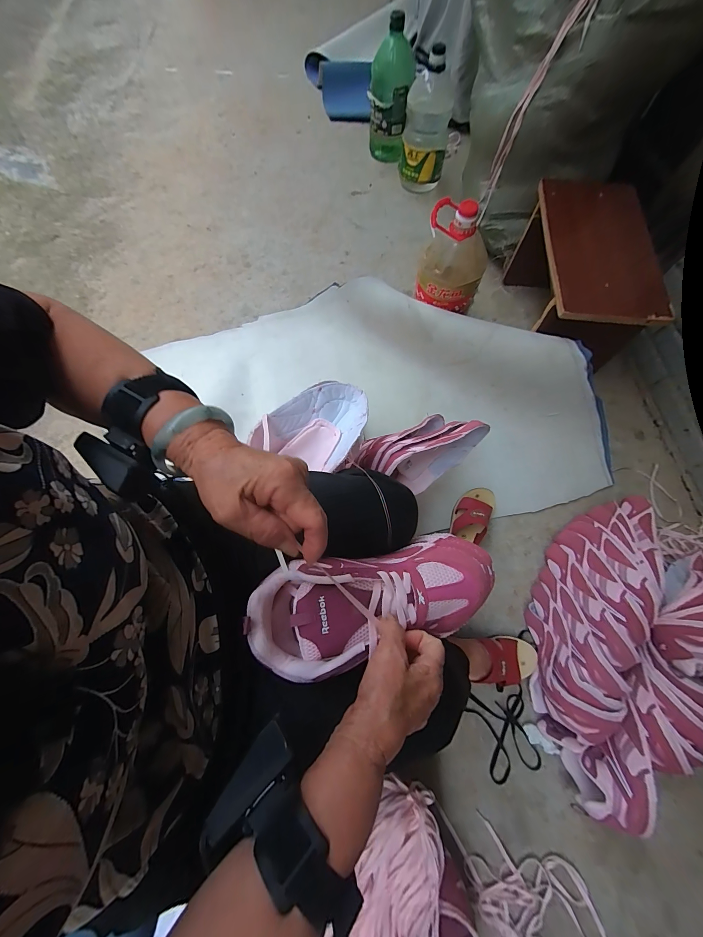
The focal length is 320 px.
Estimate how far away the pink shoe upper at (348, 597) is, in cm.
33.5
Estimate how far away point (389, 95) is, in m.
1.124
